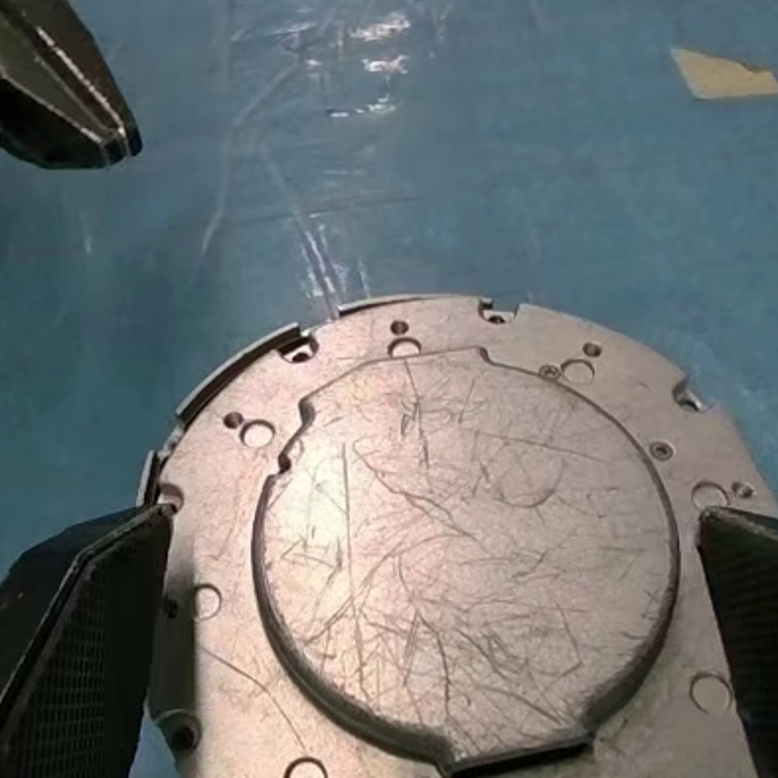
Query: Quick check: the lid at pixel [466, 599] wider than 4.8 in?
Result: No
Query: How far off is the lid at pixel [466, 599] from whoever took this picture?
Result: The lid at pixel [466, 599] sits about 9.5 cm away.
